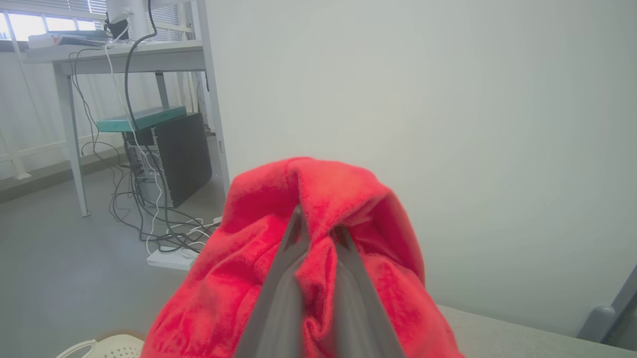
farther object (the spot at pixel column 408, row 46 | the spot at pixel column 180, row 163): The spot at pixel column 180, row 163.
the spot at pixel column 134, row 180 compared to the spot at pixel column 506, row 236, nearer: The spot at pixel column 506, row 236.
distance from camera to the spot at pixel column 147, row 214: 4.3 feet.
the spot at pixel column 100, row 187/the spot at pixel column 108, row 226 closer to camera: The spot at pixel column 108, row 226.
the spot at pixel column 506, row 236 / the spot at pixel column 180, row 163 distance: 4.7 feet.
est. distance the spot at pixel column 134, row 180 to the spot at pixel column 147, row 214: 0.6 feet.
real distance the spot at pixel column 108, row 226 to the spot at pixel column 408, row 46: 4.8 feet.
